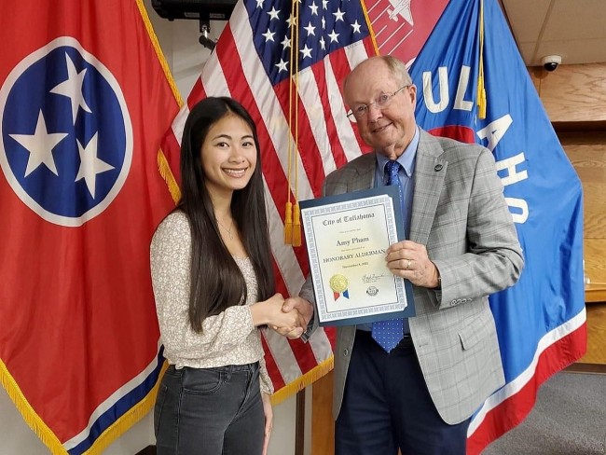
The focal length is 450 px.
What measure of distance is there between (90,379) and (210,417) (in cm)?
72

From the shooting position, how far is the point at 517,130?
1.70 m

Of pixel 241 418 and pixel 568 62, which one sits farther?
pixel 568 62

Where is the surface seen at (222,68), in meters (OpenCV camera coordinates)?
(-0.30, -0.59, 1.65)

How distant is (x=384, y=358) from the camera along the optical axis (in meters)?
1.13

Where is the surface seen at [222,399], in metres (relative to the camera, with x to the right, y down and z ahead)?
(-0.19, 0.41, 1.07)

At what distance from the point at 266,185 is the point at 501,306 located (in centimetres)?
99

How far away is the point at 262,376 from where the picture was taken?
126 centimetres

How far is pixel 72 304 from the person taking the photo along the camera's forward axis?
4.92 ft

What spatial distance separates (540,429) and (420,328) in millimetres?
2326

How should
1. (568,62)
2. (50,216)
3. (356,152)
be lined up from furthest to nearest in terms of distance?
(568,62) > (356,152) > (50,216)

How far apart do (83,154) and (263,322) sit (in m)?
0.90

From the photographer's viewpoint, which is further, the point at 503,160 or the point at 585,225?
the point at 585,225

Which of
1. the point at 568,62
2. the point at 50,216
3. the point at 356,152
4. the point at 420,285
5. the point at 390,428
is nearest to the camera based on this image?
the point at 420,285

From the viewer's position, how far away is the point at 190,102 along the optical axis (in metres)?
1.62

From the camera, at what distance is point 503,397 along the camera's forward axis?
5.66ft

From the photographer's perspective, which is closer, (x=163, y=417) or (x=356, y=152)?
(x=163, y=417)

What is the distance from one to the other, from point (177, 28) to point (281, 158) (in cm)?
91

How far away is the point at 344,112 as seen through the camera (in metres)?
1.72

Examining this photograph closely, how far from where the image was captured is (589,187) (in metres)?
3.59

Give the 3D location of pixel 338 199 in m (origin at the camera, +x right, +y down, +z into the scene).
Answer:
(0.08, -0.06, 1.02)

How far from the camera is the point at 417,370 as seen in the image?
1097 mm

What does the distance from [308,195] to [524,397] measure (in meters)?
1.14
